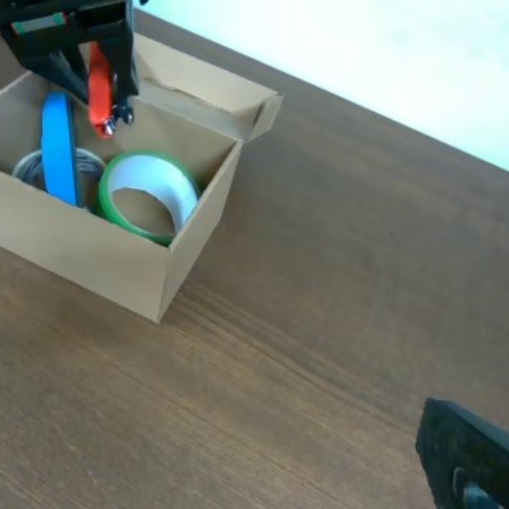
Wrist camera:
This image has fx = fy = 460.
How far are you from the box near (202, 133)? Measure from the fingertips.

0.324 m

